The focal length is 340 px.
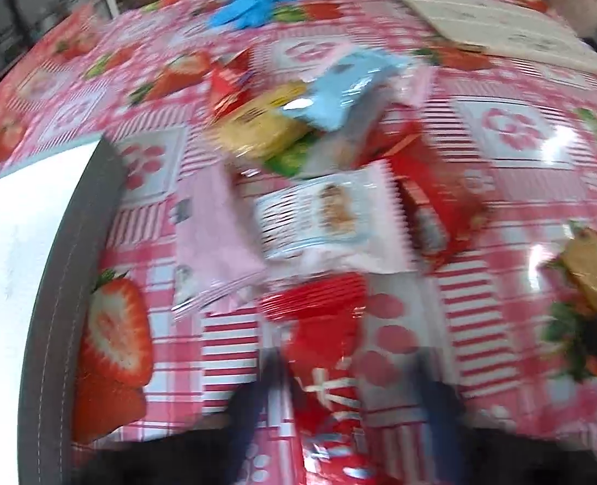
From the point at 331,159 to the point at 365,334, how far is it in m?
0.079

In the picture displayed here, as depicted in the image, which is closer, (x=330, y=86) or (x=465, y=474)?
(x=465, y=474)

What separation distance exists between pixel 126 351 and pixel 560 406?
19.1cm

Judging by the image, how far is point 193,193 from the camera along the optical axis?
0.153 m

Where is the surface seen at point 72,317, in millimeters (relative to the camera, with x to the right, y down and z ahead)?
(-110, 32, 132)

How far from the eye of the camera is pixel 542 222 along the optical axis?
14.2 cm

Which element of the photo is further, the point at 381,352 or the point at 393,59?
the point at 393,59

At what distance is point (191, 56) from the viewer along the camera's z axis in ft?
0.928

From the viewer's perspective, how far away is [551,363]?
105 millimetres

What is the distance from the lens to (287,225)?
0.423 ft

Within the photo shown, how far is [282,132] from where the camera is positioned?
16.5cm

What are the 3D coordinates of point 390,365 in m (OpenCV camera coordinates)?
(0.034, 0.047, 0.117)

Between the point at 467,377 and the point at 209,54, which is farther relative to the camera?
the point at 209,54

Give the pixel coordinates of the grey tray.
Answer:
(51, 338)

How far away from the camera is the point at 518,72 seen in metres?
0.226

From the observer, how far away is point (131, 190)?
0.188m

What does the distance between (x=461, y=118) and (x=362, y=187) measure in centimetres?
11.1

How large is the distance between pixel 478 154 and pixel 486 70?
0.124m
